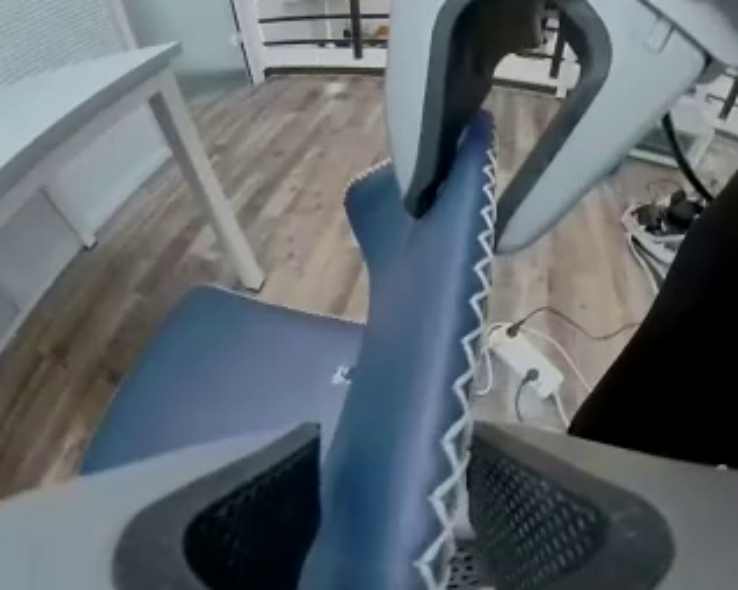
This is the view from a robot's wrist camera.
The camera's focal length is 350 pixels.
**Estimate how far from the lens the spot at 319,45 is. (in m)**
2.193 m

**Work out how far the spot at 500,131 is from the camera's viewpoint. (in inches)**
61.9 in

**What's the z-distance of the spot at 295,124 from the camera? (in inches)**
70.3 in

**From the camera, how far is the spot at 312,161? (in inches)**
60.9 in

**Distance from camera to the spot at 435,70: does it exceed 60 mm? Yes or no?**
yes

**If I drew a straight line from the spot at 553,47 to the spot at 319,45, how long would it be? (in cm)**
166.1 cm

